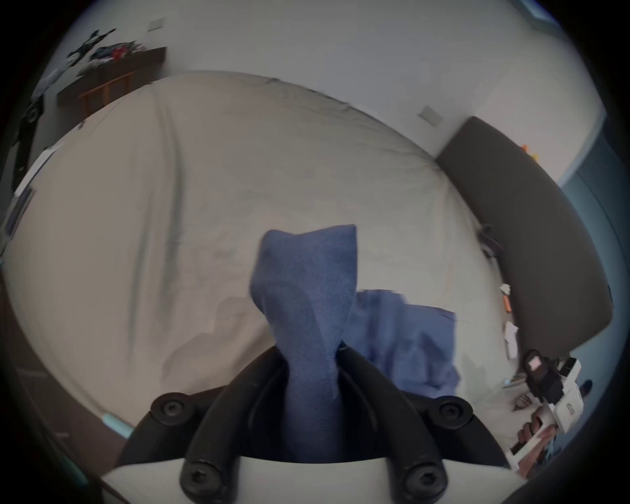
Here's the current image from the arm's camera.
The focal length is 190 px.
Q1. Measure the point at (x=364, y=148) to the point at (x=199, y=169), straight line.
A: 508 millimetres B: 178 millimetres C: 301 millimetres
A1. A

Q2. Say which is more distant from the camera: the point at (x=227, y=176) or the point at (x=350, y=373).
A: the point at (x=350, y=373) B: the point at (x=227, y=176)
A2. B

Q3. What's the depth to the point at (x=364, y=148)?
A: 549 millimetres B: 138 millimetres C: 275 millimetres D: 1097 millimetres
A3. A

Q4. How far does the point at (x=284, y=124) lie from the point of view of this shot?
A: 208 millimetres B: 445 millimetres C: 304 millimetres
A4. B

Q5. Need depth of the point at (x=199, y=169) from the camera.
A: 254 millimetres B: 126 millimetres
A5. A

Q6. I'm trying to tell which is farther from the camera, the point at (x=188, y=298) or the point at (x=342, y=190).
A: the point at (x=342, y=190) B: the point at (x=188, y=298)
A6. A

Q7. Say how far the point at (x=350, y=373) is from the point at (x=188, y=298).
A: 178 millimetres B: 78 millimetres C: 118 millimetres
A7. A

